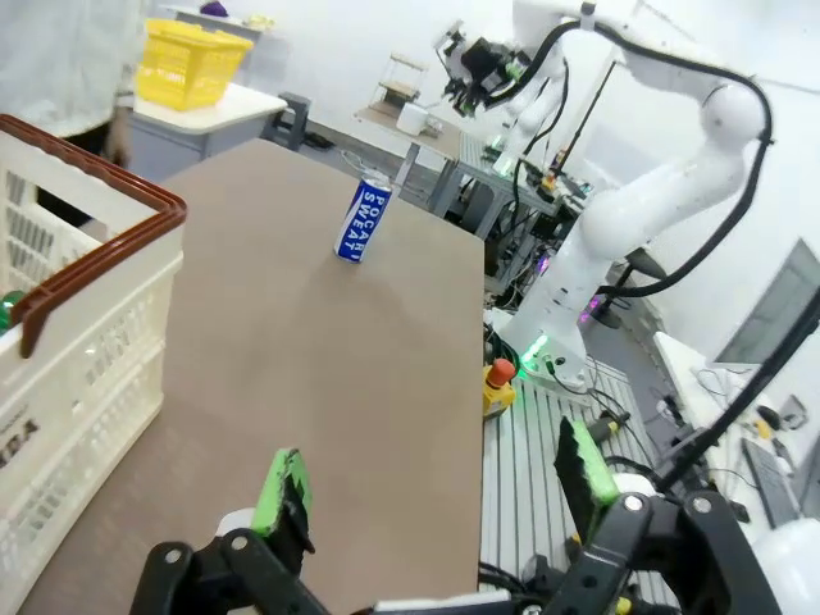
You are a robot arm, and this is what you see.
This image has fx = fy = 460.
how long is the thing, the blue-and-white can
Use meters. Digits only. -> 0.146
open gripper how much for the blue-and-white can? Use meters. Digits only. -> 0.051
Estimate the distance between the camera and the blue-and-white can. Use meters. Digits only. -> 0.681
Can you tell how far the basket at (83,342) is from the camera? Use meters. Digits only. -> 0.213
